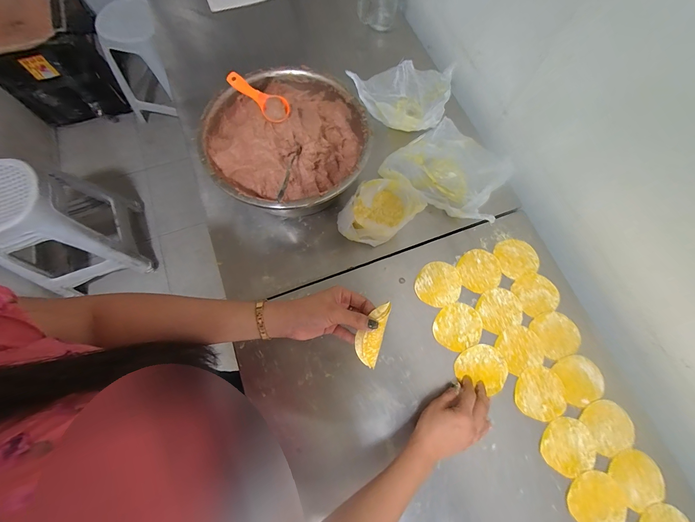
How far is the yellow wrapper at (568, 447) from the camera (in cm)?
47.3
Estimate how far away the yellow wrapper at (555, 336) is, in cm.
52.9
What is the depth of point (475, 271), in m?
0.556
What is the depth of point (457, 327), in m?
0.525
